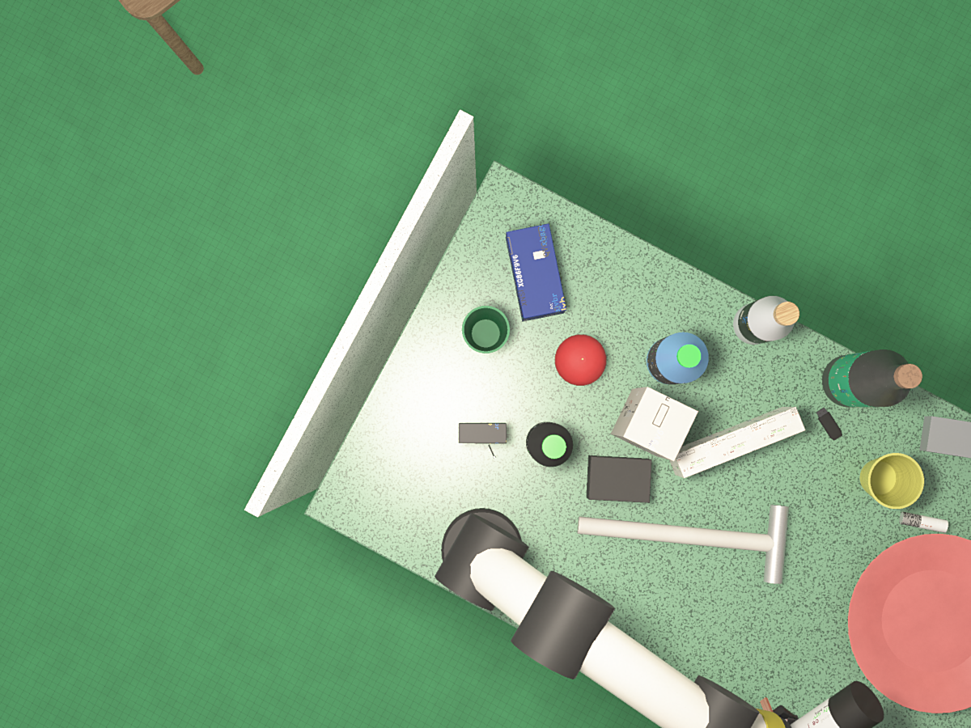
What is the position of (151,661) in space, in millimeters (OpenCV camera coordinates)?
(-696, 620, 2980)

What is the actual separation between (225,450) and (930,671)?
5.042 feet

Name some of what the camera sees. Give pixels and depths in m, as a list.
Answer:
- box [535, 273]: 1.995 m

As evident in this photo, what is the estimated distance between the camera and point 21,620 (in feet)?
9.786

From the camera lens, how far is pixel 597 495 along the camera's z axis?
6.585 feet

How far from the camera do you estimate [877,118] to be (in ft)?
9.892

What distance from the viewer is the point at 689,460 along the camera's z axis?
1.966 metres

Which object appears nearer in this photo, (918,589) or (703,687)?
(703,687)

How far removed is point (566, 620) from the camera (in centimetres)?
165.9

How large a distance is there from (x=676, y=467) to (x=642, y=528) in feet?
0.335

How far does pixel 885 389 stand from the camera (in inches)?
72.19

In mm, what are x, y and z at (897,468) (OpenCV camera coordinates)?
(589, 150, 2041)

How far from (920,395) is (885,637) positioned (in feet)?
1.152

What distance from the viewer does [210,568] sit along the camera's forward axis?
298.6 cm

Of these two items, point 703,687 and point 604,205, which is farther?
point 604,205

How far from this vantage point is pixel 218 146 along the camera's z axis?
9.887 ft

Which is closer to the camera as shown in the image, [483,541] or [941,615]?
[483,541]

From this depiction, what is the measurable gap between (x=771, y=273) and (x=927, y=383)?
0.399m
